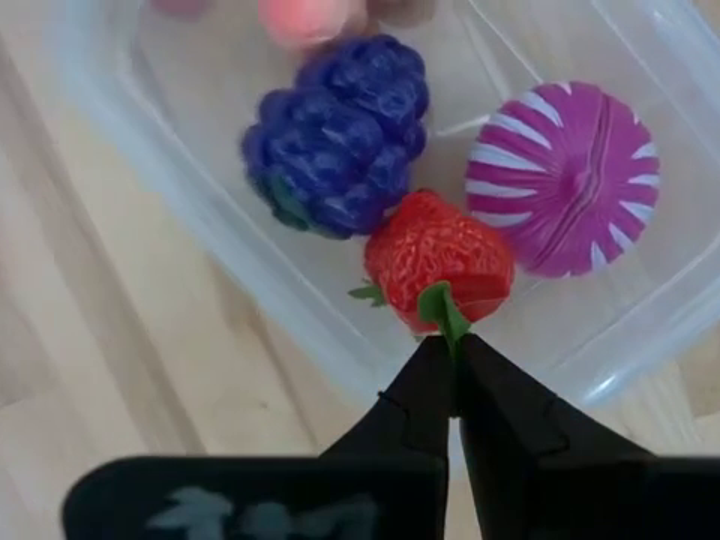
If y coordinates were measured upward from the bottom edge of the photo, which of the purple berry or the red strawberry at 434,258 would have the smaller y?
the red strawberry
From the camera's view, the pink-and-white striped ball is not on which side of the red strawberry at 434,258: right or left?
left
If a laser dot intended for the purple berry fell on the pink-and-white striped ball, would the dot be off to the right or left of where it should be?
right
